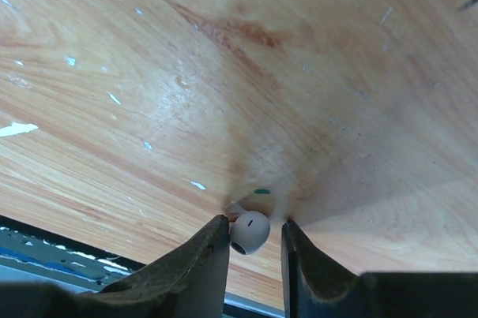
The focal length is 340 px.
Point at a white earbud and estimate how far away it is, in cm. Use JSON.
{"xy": [250, 229], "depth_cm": 14.4}
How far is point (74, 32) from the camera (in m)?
0.079
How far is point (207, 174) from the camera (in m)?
0.125
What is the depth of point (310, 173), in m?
0.114
